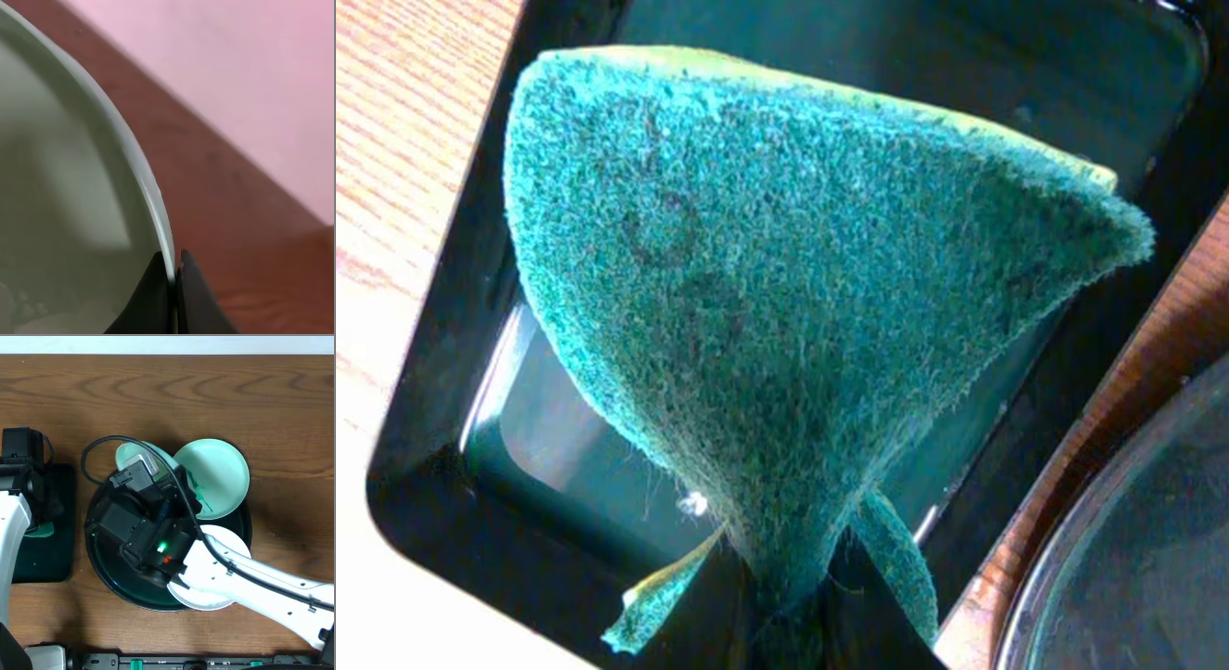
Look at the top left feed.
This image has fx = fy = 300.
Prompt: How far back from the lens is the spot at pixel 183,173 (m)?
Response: About 0.513m.

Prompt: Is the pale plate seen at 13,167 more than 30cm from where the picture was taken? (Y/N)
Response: N.

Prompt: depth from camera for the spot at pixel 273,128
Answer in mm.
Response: About 620mm.

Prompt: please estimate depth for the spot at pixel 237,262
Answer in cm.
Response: About 52.0cm.

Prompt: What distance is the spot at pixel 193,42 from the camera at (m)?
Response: About 0.487m.

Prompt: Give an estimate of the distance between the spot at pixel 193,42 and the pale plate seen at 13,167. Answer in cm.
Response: About 43.7cm.

